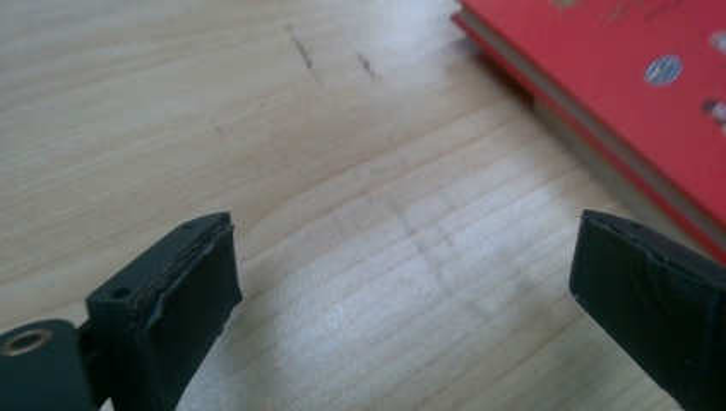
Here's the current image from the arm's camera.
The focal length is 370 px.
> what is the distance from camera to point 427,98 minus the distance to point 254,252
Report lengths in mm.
Looks like 30 millimeters.
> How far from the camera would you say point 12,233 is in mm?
117 millimeters or so.
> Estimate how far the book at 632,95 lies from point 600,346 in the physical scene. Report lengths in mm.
That's roughly 76 millimeters.
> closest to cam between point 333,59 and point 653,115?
Going with point 653,115.
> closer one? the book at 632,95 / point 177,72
That would be the book at 632,95.
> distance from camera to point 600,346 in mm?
Looks like 100 millimeters.
